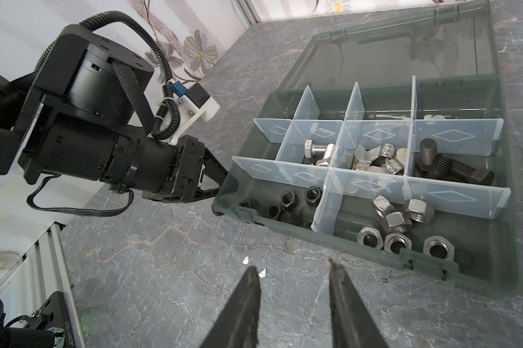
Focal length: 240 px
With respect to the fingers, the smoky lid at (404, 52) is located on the right.
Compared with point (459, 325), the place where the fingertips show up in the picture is higher.
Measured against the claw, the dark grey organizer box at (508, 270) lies right.
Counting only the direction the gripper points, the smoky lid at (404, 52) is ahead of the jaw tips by 0.347 metres.
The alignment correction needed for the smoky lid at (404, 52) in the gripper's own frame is 0.185 metres right and 0.033 metres up.
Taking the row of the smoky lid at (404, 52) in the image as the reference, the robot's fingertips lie below it.
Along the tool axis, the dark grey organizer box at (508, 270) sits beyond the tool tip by 0.058 metres.
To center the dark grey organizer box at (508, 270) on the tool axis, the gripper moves 0.164 metres right and 0.075 metres down.
